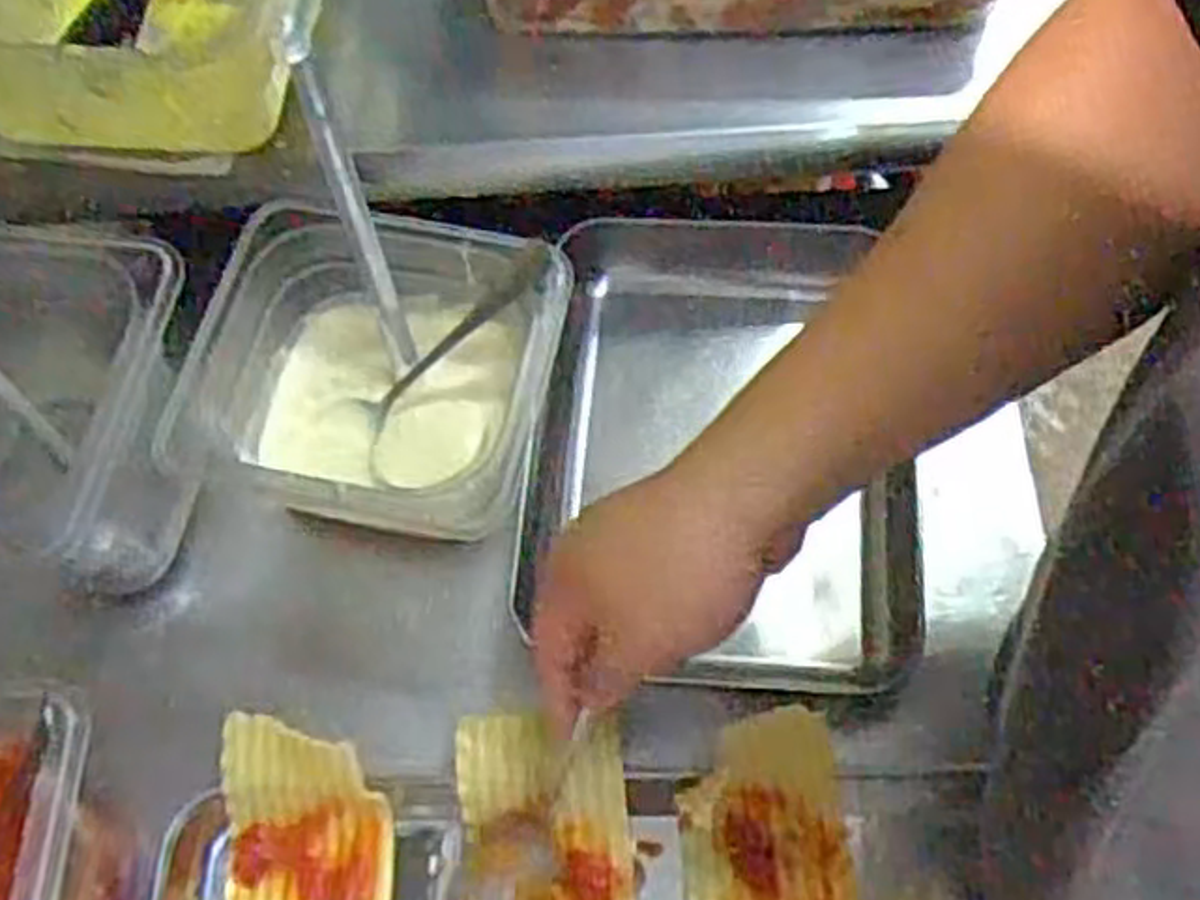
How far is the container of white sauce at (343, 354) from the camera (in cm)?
64.4
